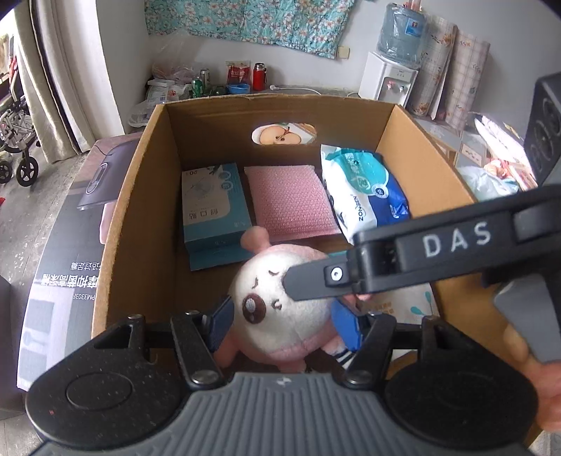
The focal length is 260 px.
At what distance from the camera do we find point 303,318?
14.2 cm

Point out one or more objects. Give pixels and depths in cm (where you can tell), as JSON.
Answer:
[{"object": "wet wipes pack", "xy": [365, 189], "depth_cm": 28.2}, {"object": "water dispenser", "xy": [389, 81]}, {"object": "open cardboard box", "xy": [140, 210], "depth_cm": 17.3}, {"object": "dark printed carton", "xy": [63, 246], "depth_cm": 31.2}, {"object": "teal carton", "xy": [214, 210], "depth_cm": 26.5}]

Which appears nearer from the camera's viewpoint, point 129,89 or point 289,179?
point 289,179

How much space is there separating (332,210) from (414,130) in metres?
0.141

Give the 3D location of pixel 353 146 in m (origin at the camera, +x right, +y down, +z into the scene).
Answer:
(0.094, -0.125, 0.325)

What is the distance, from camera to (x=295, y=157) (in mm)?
323

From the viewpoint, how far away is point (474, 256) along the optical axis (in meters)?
0.061

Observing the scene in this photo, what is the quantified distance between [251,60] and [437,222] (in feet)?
5.906

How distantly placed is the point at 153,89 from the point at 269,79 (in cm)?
77.5

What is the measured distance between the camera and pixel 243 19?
1151 mm

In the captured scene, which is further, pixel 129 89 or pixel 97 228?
pixel 129 89

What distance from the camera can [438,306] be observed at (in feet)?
0.767

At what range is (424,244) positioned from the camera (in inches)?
2.81

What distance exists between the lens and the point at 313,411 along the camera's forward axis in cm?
4.9

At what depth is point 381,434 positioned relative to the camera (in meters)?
0.040

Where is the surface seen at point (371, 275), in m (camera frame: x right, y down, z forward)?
(0.029, 0.012, 0.082)

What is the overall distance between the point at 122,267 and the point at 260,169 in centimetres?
20.8

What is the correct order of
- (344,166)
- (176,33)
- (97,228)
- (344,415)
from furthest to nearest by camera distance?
(176,33), (97,228), (344,166), (344,415)
